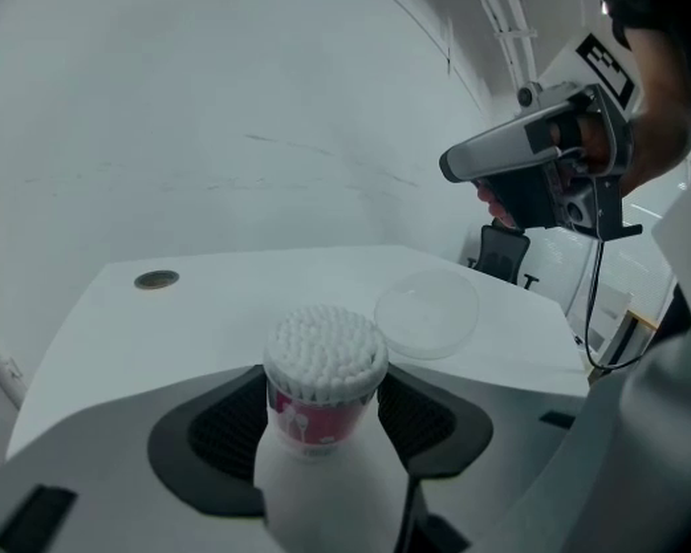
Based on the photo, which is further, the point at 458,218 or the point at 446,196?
the point at 458,218

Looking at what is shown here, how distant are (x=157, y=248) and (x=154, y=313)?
41.8cm

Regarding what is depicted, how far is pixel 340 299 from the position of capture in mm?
295

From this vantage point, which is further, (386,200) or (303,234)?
(386,200)

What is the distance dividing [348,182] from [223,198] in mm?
485

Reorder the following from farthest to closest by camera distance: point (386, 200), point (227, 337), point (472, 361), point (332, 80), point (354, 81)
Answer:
point (386, 200), point (354, 81), point (332, 80), point (472, 361), point (227, 337)

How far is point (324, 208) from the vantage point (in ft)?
2.43

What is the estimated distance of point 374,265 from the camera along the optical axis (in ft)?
1.58

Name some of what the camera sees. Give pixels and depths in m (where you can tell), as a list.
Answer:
- cotton swab container (322, 378)
- round cable port (157, 281)
- white table (228, 283): 0.266 m
- clear round lid (429, 314)

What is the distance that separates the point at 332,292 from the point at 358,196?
0.65 meters

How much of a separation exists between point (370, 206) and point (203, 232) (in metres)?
0.70

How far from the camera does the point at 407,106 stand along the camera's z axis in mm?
839

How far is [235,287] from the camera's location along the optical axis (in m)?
0.26

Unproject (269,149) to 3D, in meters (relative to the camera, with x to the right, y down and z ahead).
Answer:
(-0.227, -0.397, 0.525)

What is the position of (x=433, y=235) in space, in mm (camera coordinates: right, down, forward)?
(653, -299, 1429)

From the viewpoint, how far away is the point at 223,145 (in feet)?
1.43

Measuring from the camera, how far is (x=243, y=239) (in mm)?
579

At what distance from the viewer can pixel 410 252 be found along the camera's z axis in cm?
70.8
